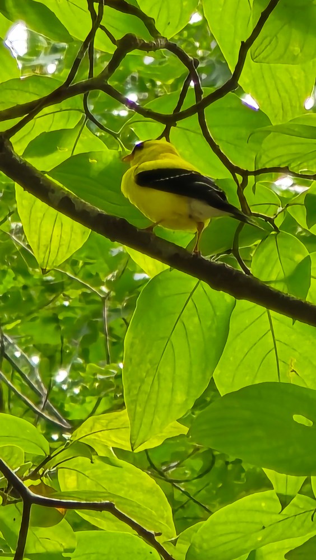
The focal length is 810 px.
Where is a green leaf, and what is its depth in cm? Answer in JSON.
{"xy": [172, 349], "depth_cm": 49.4}
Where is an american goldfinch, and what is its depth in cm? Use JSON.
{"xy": [173, 189], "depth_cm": 63.9}
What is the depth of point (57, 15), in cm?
54.8
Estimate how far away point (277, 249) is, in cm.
50.7
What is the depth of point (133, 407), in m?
0.481
